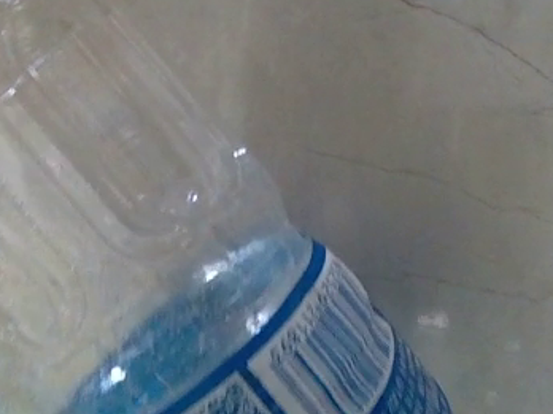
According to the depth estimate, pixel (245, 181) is 5.3 inches from the camera.
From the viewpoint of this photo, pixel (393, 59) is 4.9 inches away.
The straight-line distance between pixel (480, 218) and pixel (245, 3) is 2.6 inches.
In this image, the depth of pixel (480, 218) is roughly 5.3 inches.
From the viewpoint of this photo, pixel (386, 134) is 5.1 inches away.
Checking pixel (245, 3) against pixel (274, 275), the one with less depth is pixel (274, 275).
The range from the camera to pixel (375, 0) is 4.8 inches.
